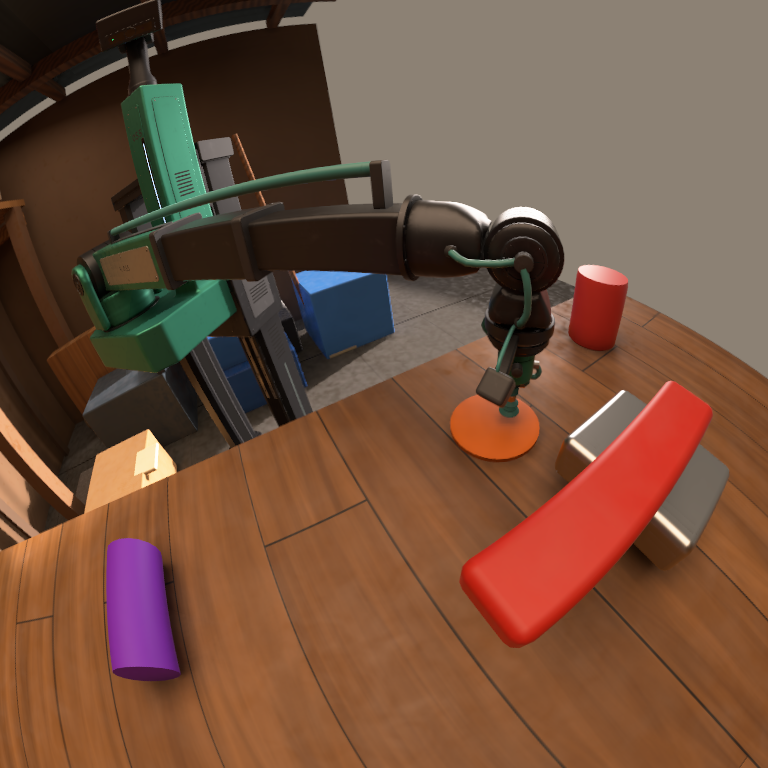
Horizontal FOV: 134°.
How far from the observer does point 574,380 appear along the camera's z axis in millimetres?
420

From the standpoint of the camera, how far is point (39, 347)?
5.233ft

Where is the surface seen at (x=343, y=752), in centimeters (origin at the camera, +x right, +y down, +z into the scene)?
(-3.1, 28.0, 13.4)

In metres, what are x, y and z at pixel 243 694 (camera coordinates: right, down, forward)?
(-0.120, 0.265, 0.172)

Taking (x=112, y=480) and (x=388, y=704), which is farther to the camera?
(x=112, y=480)

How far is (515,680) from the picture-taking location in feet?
0.545

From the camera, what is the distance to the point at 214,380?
1.058m

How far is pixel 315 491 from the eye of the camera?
1.130ft

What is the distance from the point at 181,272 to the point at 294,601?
1.419ft

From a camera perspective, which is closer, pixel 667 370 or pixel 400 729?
pixel 400 729

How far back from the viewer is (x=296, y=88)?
1.663 m

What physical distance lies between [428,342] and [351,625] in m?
2.011

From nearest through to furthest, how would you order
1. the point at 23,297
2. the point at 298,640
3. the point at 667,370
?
the point at 298,640 → the point at 667,370 → the point at 23,297

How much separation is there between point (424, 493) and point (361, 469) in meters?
0.078

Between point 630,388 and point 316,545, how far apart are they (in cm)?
46.2

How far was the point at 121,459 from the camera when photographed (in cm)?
121.8

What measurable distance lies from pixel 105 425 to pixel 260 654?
1937 mm

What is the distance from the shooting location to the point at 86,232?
58.17 inches

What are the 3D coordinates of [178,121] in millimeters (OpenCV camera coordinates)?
(-405, -517, 409)

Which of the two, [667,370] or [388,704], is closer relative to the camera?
[388,704]

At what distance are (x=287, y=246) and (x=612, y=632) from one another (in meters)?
0.476

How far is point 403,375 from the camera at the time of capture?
1.589 feet

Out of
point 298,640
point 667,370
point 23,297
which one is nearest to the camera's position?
point 298,640
